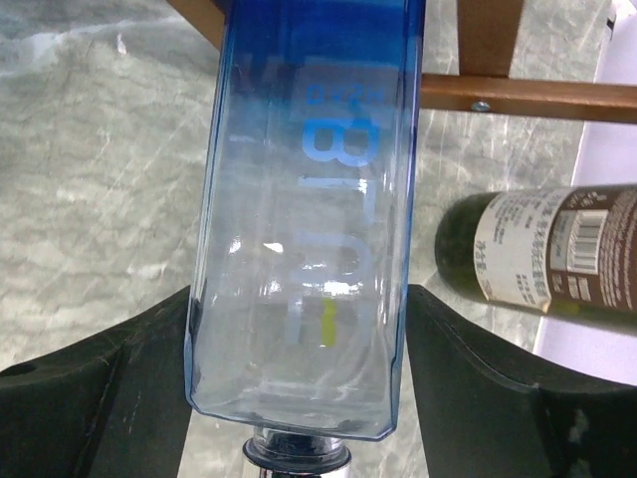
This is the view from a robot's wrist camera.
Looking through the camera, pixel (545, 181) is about 34.4 cm away.
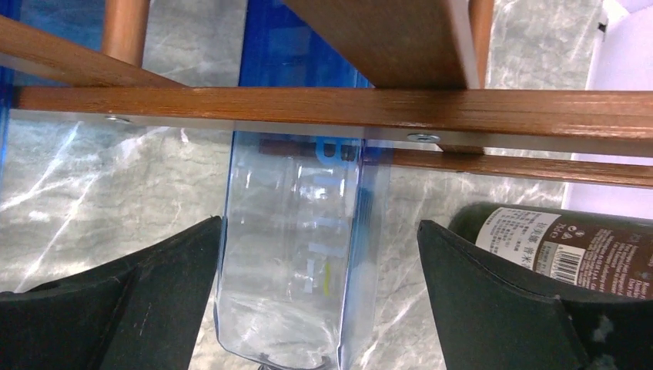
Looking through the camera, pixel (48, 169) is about 17.7 cm away.
